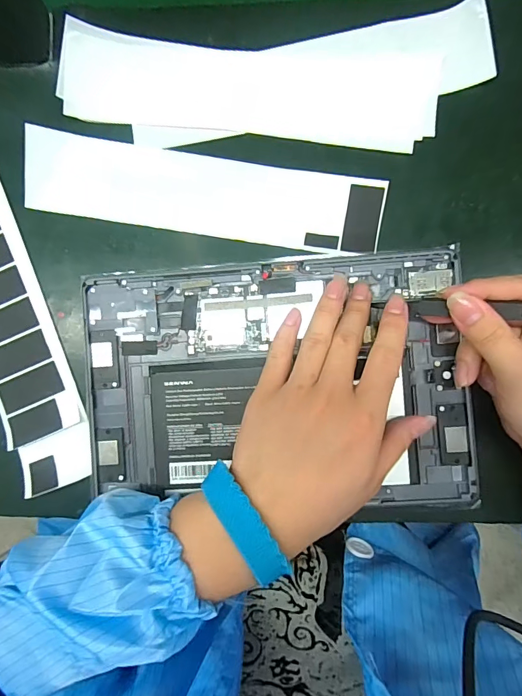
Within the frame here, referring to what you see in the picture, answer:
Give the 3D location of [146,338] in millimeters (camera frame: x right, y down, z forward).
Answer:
(-80, -6, 273)

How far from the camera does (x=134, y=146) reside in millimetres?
302

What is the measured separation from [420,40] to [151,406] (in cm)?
32.3

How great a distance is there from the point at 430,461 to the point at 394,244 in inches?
6.10

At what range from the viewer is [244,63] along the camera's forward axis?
11.71 inches

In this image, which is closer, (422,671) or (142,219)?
(422,671)

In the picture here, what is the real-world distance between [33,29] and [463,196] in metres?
0.34

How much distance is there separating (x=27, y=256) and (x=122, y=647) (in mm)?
270

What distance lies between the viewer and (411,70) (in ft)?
0.95

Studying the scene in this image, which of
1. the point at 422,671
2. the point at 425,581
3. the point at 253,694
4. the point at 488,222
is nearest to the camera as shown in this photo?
the point at 422,671

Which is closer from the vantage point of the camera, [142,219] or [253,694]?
[253,694]

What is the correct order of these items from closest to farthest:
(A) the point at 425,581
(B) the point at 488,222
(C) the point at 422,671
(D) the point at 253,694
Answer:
(C) the point at 422,671
(D) the point at 253,694
(A) the point at 425,581
(B) the point at 488,222

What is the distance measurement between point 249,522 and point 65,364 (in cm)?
19.2

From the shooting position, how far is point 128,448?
0.892 feet

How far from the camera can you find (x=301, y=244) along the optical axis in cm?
29.5

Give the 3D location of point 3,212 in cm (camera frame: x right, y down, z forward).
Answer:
(-19.9, -10.5, 30.6)

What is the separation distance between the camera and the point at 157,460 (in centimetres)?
26.9

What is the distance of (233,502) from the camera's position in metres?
0.20

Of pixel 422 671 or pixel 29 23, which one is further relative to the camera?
pixel 29 23

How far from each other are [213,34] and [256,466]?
0.32 meters

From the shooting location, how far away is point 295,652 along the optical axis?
0.24 metres

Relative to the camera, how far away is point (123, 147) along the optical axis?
30.1cm

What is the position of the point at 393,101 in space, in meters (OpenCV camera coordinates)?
(0.097, -0.181, 0.293)
